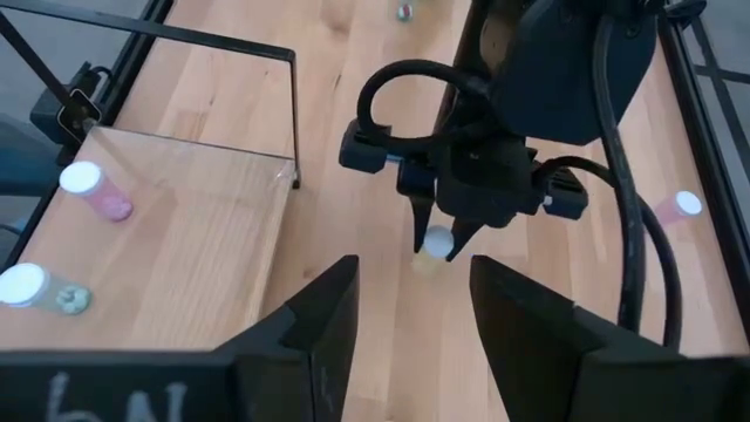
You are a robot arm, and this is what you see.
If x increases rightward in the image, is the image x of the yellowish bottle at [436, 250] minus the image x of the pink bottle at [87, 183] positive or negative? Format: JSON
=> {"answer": "positive"}
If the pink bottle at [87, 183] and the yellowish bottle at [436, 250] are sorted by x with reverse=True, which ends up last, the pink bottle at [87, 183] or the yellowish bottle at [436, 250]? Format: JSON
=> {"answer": "the pink bottle"}
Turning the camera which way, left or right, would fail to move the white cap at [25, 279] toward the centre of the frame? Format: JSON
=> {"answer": "right"}
